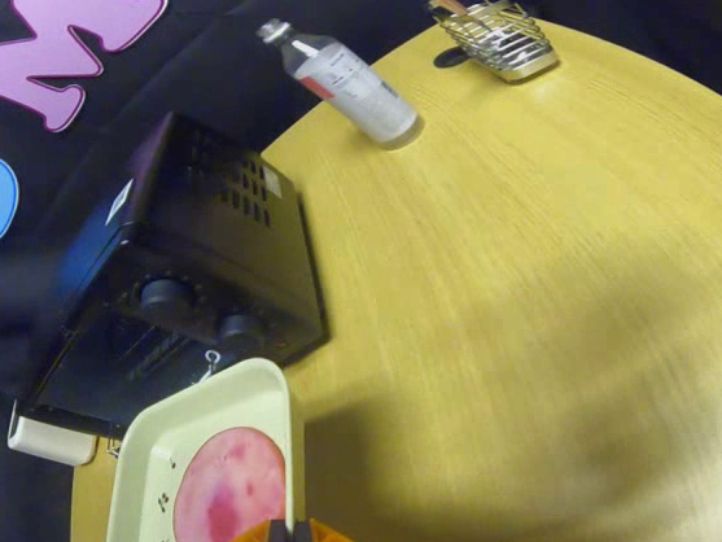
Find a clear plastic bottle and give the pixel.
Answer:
(344, 83)

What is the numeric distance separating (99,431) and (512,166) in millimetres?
533

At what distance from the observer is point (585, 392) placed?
20.5cm

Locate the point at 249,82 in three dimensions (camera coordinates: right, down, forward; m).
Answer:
(-0.171, -0.388, 0.659)

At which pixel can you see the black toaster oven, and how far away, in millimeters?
(204,249), 264 millimeters

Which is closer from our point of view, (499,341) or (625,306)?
(625,306)

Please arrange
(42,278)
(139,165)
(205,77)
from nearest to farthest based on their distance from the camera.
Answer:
(139,165) < (205,77) < (42,278)

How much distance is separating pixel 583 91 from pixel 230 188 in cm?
33.5

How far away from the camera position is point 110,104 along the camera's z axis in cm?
60.5

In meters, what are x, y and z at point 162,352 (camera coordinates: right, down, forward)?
(-0.156, 0.070, 0.304)

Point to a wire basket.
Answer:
(495, 34)

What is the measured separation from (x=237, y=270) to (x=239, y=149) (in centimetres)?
22.1

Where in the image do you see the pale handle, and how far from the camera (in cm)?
(51, 440), 50.0 cm

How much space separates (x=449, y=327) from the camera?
0.946 feet

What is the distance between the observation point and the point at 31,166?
61.5 centimetres

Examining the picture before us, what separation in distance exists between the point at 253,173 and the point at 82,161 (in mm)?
483

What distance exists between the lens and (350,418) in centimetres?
29.9

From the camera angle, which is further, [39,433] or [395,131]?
[39,433]

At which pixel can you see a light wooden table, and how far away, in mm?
[586, 301], 234 mm

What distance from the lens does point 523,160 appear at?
0.320 metres

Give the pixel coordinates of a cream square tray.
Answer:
(152, 483)

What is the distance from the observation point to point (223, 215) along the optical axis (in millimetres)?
310

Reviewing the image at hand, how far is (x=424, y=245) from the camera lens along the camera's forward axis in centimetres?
34.4
